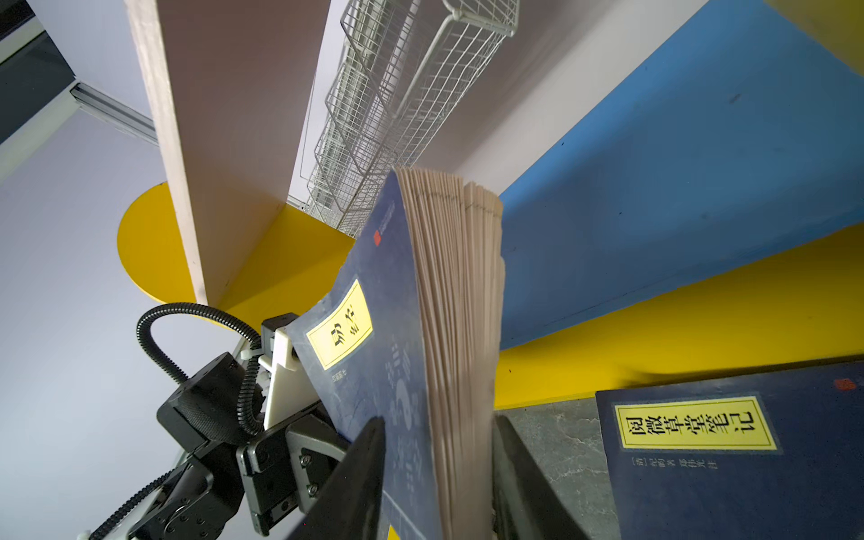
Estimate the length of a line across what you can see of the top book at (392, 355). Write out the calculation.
Actual size ≈ 11.4 cm
Edge pixels: (384, 514), (403, 169)
Size in pixels = sqrt((403 - 384)^2 + (514 - 169)^2) = 346 px
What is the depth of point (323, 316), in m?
0.18
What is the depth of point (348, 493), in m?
0.06
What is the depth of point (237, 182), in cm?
26.4
